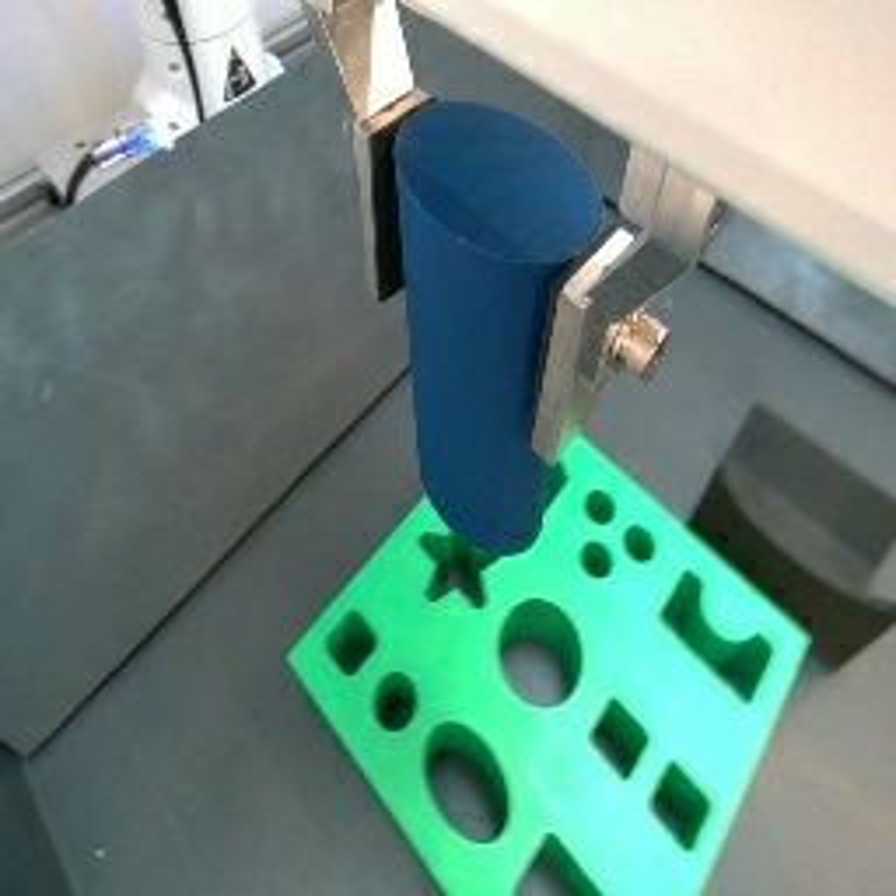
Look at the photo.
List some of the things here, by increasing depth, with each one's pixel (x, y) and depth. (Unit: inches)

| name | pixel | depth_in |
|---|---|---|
| green shape sorter board | [593, 708] | 12.8 |
| dark gray block | [806, 526] | 14.4 |

